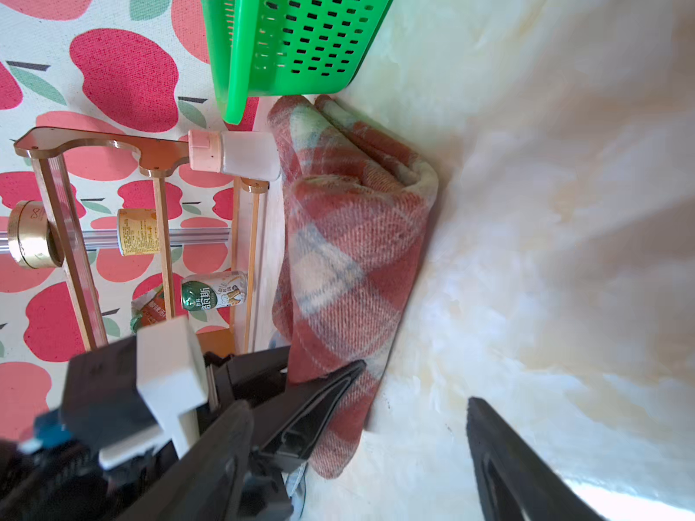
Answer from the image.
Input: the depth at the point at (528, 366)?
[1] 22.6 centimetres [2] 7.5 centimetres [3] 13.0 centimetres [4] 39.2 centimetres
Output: [3] 13.0 centimetres
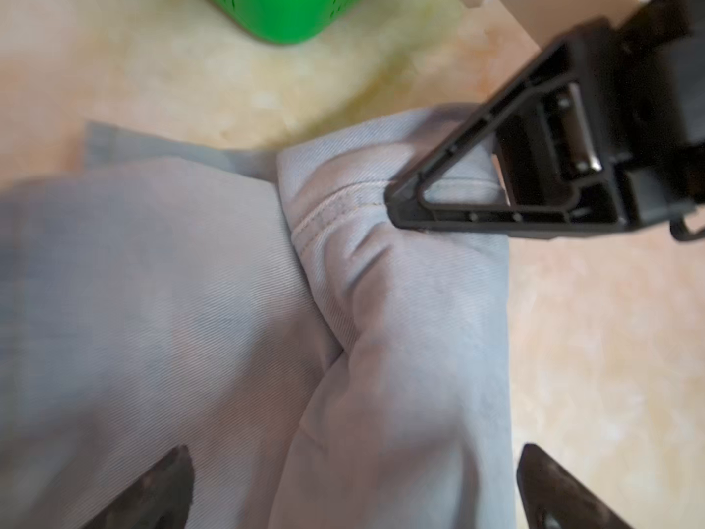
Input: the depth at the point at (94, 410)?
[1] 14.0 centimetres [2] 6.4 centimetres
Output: [1] 14.0 centimetres
